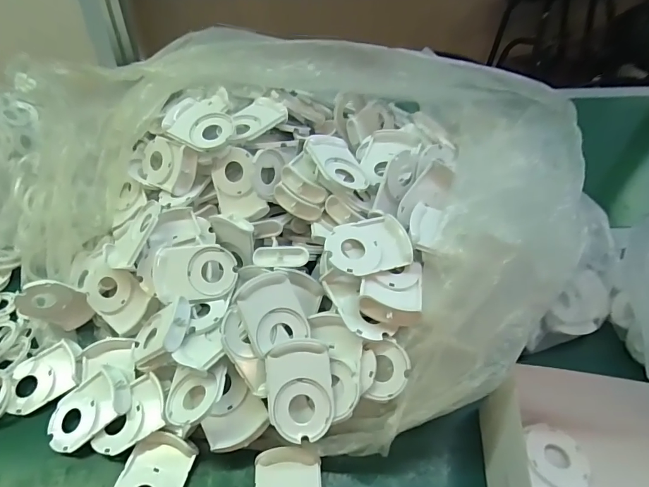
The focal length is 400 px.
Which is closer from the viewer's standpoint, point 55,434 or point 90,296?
point 55,434

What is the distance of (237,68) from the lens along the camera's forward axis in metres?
0.481

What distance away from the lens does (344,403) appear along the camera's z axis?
14.09 inches

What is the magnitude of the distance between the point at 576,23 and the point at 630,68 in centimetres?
29.2

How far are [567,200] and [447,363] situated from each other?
0.660 feet

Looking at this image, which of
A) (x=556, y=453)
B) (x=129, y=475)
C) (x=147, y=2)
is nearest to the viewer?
(x=129, y=475)

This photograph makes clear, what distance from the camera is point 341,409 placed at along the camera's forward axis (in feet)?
1.168

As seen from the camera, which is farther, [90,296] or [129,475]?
[90,296]

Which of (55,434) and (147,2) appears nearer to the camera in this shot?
(55,434)

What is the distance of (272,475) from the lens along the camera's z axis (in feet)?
1.172

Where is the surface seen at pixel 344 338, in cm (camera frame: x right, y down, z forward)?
(1.7, 8.9, 38.1)

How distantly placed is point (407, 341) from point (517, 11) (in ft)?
5.483

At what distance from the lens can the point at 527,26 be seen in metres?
1.590

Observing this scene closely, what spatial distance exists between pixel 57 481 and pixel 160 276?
0.677 ft

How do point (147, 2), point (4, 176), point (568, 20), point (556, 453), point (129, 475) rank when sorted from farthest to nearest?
1. point (568, 20)
2. point (147, 2)
3. point (4, 176)
4. point (556, 453)
5. point (129, 475)

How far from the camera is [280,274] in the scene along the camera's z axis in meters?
0.381

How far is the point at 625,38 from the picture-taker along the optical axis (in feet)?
5.198

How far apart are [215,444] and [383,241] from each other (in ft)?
0.796

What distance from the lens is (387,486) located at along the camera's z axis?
0.368 meters

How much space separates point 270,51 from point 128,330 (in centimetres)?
35.9

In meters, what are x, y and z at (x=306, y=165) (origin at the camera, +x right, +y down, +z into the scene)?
(-0.022, -0.089, 0.459)

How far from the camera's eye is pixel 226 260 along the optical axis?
41.6cm

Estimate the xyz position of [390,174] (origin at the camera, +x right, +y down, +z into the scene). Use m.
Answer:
(0.068, -0.072, 0.433)
